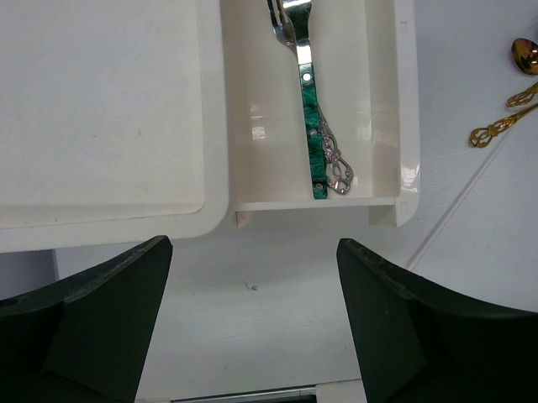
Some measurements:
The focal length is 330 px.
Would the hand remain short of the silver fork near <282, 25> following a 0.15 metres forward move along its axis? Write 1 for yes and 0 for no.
1
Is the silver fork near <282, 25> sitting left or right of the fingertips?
That's right.
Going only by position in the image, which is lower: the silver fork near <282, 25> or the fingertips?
In the image, the fingertips appear lower than the silver fork near <282, 25>.
